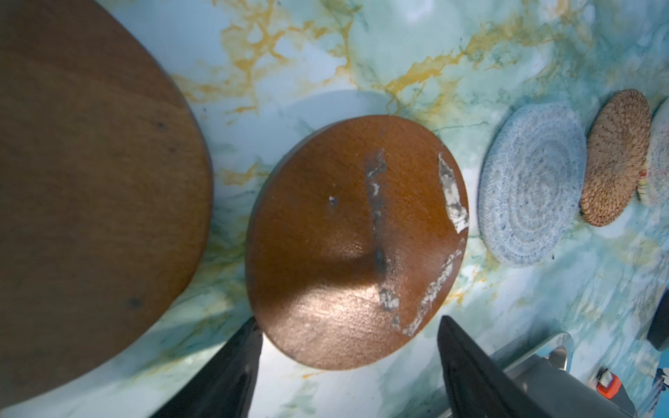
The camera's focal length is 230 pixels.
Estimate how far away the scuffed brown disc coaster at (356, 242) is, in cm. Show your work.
True size ≈ 10.4 cm
Edge pixels: (357, 118), (357, 366)
Size in pixels = 366 - 118 = 248 px
Distance from the camera = focal length * true size / size in pixels = 230 * 10.4 / 248 = 9.6 cm
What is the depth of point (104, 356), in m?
0.069
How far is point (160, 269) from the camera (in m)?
0.070
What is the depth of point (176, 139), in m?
0.066
